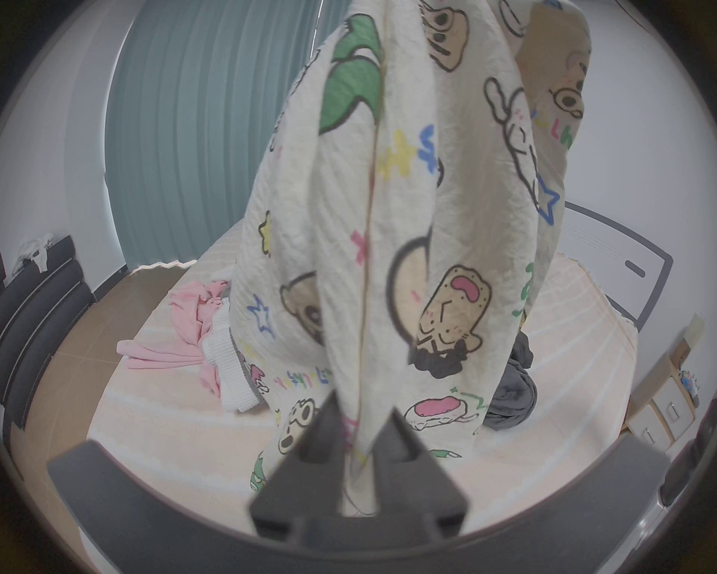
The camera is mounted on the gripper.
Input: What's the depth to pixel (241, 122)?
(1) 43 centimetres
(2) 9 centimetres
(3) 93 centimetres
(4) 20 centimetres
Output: (3)
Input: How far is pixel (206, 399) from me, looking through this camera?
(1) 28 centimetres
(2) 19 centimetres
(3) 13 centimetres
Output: (2)
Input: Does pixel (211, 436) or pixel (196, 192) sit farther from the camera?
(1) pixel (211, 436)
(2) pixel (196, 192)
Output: (2)
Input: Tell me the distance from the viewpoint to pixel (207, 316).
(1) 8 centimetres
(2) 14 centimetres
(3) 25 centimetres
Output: (3)
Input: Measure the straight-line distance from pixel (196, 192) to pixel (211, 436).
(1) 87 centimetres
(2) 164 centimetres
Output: (2)
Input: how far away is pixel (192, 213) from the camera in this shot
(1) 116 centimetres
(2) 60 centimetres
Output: (1)
